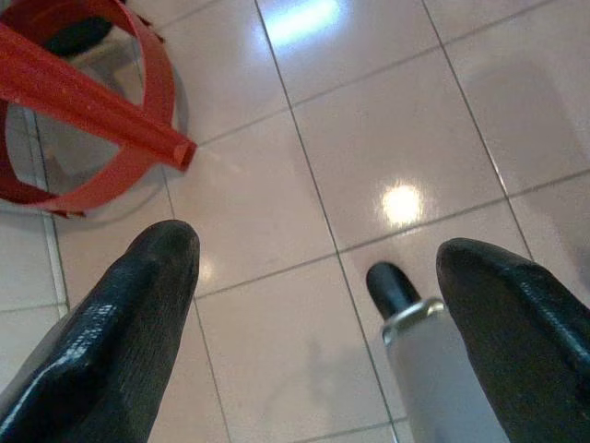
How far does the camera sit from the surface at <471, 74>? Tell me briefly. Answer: The surface at <471, 74> appears at a camera distance of 64.5 centimeters.
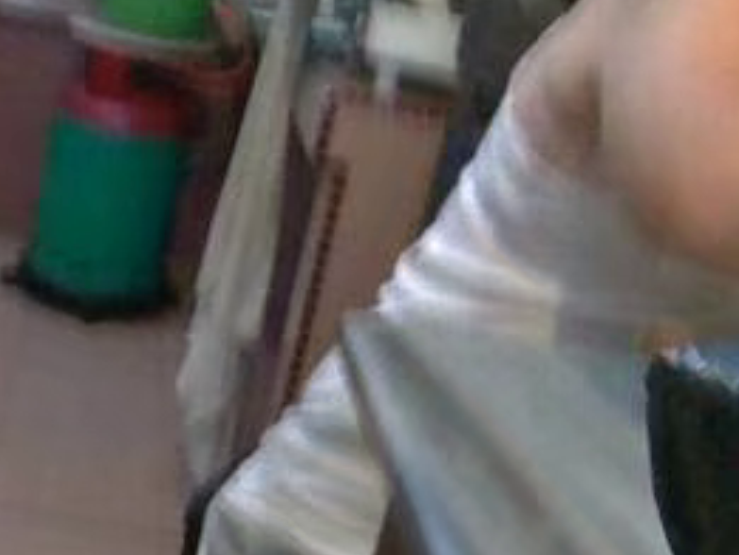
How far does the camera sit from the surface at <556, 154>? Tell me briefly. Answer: The surface at <556, 154> appears at a camera distance of 77.1 centimeters.
